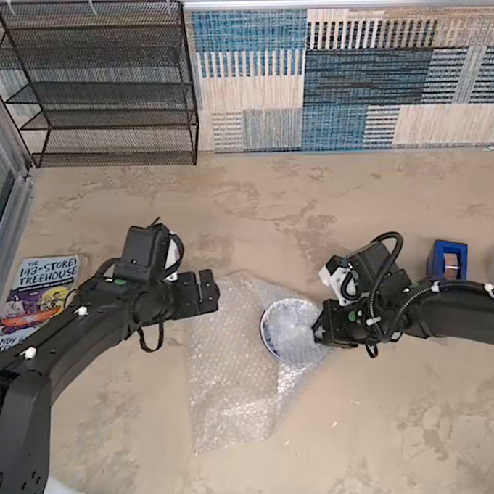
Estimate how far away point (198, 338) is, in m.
0.948
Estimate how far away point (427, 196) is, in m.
1.162
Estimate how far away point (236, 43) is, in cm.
105.9
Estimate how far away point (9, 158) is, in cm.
121.8
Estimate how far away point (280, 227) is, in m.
1.103
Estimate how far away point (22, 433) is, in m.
0.444
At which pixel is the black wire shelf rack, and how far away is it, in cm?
(83, 83), 112.1 cm
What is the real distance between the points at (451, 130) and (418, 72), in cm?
19.1
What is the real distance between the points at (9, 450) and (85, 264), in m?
0.603
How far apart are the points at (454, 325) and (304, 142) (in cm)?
68.3
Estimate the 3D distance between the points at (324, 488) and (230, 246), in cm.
46.1
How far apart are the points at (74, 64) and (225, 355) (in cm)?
63.1
